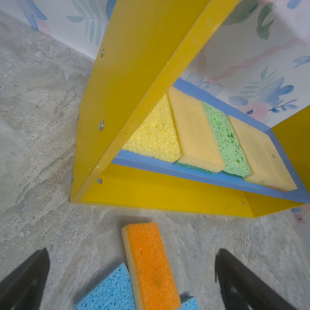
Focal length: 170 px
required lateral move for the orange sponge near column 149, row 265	Right
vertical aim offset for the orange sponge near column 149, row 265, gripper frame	Down by 157 mm
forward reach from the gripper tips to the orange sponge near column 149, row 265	101 mm
